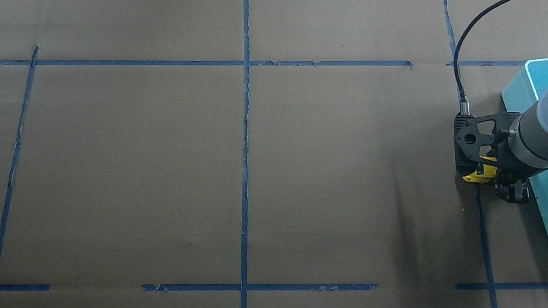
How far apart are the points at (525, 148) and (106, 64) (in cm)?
70.1
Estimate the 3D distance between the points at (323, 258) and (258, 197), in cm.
14.5
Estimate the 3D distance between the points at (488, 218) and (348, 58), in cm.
36.9
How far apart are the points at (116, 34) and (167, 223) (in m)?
0.38
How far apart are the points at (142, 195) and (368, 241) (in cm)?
38.8
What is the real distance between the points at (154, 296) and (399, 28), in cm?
66.2
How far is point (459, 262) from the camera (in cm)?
77.1
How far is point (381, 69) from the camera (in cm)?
89.6
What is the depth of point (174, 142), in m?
0.85
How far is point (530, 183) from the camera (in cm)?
80.9
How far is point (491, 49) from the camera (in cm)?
91.1
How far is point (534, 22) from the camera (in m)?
0.94
